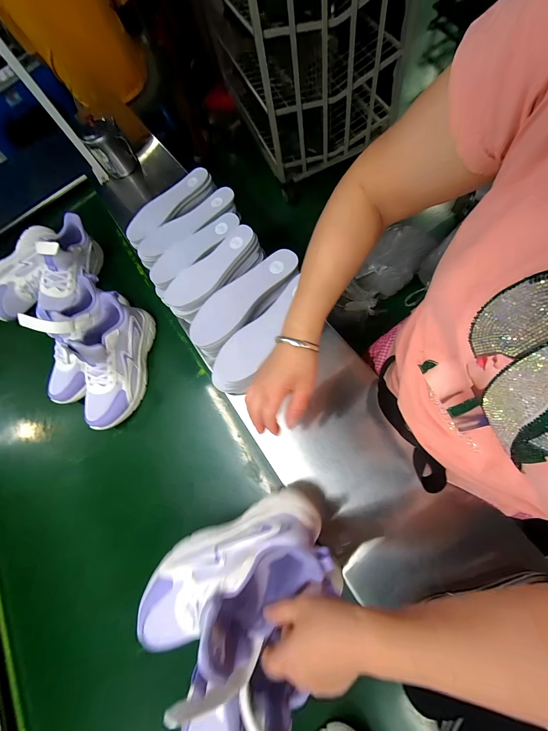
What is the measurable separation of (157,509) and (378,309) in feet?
3.61

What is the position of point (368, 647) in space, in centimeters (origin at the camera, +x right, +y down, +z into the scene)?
(7.8, 23.5, 22.6)

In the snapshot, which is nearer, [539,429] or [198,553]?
[539,429]

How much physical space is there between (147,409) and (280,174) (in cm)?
148.7

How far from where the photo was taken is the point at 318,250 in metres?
0.29

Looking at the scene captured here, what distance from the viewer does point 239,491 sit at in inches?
18.03

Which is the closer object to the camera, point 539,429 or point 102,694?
point 539,429

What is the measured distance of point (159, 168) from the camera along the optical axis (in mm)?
804

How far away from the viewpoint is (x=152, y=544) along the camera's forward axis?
416 mm

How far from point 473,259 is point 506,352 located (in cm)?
7.1

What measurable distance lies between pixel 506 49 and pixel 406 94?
6.488 feet

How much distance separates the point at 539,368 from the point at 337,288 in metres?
0.19

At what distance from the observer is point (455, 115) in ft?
0.59

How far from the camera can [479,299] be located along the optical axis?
0.656 ft

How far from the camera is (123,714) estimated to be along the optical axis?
0.47 metres

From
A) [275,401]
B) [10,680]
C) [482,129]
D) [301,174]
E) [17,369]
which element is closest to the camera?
[482,129]

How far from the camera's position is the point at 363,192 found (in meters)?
0.27

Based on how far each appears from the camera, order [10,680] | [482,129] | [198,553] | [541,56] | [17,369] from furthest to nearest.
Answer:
[17,369] → [10,680] → [198,553] → [482,129] → [541,56]

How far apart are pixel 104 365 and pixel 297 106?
4.450 ft

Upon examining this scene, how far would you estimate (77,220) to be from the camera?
628 millimetres

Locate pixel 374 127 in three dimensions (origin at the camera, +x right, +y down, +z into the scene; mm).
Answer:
(524, -1245, 1419)

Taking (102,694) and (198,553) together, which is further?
(102,694)

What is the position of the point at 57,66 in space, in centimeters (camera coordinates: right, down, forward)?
(-86.6, -119.5, 108.7)
